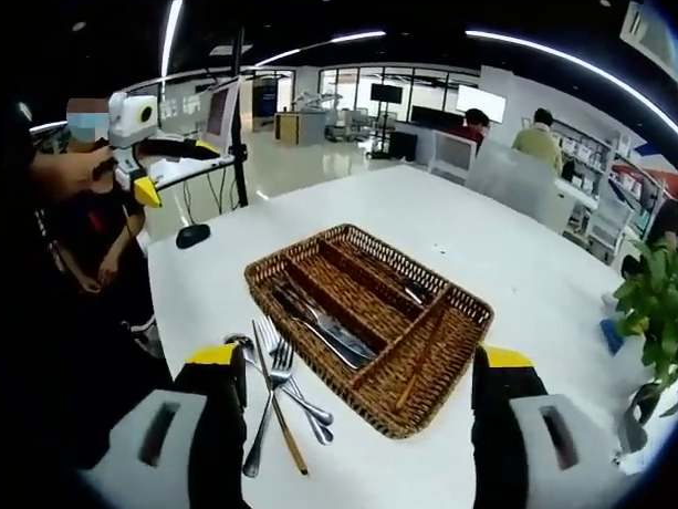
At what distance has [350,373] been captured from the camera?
0.936 feet

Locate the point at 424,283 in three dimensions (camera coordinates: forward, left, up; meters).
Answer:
(0.411, -0.157, -0.056)

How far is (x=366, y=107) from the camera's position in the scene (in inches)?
200.13

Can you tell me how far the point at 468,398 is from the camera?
248 millimetres

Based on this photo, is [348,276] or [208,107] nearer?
[348,276]

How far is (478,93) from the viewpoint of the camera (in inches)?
78.77

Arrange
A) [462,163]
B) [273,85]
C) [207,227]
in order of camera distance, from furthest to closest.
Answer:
[273,85] → [462,163] → [207,227]

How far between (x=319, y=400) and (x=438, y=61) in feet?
20.824

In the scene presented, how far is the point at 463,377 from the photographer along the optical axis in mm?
276

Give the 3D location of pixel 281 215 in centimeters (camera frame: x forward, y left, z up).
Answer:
(62.6, 16.0, 10.7)

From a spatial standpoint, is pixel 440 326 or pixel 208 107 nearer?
pixel 440 326

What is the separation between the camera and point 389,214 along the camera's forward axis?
2.159 feet

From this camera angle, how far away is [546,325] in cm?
33.2

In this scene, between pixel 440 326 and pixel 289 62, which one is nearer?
pixel 440 326

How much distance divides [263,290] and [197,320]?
13.6 centimetres

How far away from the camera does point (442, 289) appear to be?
1.167 ft

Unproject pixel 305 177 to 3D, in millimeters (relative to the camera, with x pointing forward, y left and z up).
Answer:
(3222, 490, 1105)

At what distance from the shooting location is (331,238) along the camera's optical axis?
19.48 inches

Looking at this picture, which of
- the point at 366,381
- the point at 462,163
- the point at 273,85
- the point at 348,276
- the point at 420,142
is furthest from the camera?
the point at 273,85

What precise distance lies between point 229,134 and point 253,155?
4192 millimetres

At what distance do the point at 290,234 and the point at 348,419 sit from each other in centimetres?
42.6

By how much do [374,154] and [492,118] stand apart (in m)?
2.593

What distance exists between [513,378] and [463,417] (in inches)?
10.17
